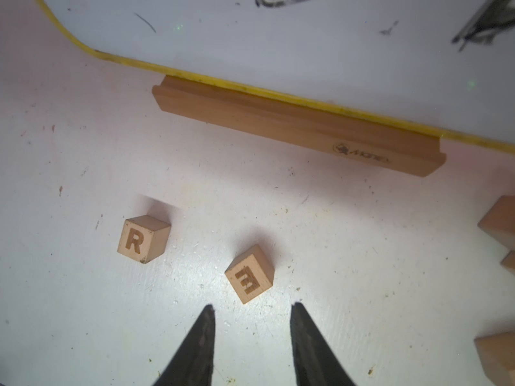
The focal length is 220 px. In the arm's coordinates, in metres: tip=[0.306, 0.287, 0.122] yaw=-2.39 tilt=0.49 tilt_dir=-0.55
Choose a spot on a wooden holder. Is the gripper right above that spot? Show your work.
Wooden holder: pixel (297, 126)
Spot straight below the gripper: (274, 251)
Offset right in the picture ≈ 0.018 m
Offset up in the picture ≈ 0.093 m
Picture right, in the arm's axes = (cos(yaw), sin(yaw)) = (cos(-2.39), sin(-2.39)) = (-0.731, -0.683)
Picture up, in the arm's axes = (-sin(yaw), cos(yaw)) = (0.683, -0.731)
Move = offset right × picture right + offset up × picture up = 0.018 × (-0.731, -0.683) + 0.093 × (0.683, -0.731) = (0.050, -0.080) m
Goal = tip + move = (0.306, 0.287) + (0.050, -0.080) = (0.356, 0.207) m
Length of the move = √(0.050² + (-0.080)²) = 0.094 m
Lined up (within 0.02 m)? 0.094 ≥ 0.02, so no
